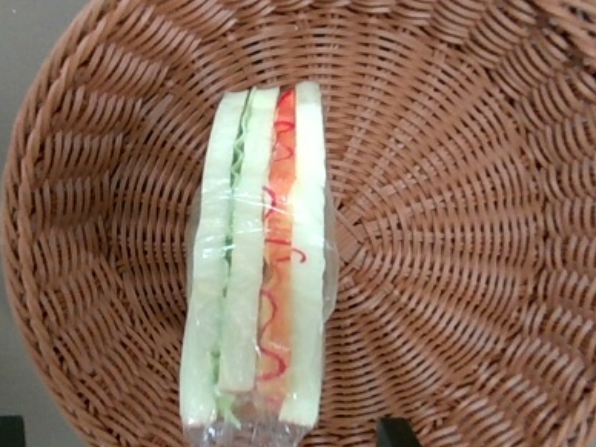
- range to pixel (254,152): 24.7 centimetres
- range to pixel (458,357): 31.2 centimetres
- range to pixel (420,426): 31.5 centimetres
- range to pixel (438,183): 29.5 centimetres
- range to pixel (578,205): 28.5 centimetres
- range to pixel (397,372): 31.6 centimetres
